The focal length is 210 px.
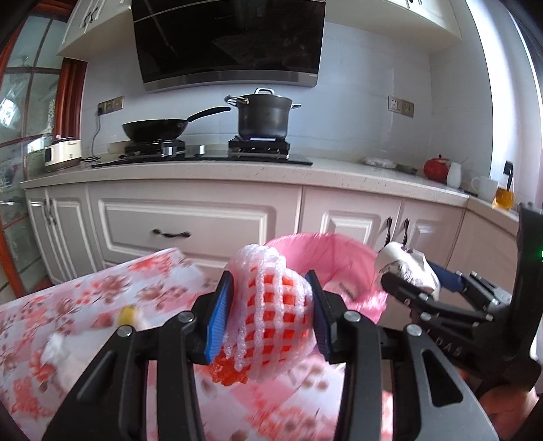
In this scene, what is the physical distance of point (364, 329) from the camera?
0.212 feet

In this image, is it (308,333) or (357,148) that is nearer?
(308,333)

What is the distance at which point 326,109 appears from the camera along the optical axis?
94.8 cm

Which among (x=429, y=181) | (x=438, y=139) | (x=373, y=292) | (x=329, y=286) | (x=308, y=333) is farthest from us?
(x=438, y=139)

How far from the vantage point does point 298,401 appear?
0.179 meters

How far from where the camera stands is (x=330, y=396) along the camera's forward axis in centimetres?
18.3

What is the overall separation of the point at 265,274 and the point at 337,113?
107.9 centimetres

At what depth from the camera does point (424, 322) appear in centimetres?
9.4

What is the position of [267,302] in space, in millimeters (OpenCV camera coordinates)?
(-2, 37, 92)

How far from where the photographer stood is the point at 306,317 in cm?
9.3

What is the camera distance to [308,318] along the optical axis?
3.67 inches

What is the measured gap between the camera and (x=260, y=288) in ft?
0.313

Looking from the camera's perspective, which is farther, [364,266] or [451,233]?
[451,233]

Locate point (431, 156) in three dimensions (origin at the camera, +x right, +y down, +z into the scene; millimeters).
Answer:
(960, -388, 977)

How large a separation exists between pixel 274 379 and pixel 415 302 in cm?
19.0

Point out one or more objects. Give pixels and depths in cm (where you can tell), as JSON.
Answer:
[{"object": "table", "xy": [63, 308]}, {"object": "small yellow scrap", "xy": [128, 313], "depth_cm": 21.3}, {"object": "white foam fruit net", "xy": [267, 308]}]

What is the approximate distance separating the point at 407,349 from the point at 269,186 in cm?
49.4

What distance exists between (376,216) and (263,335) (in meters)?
0.554
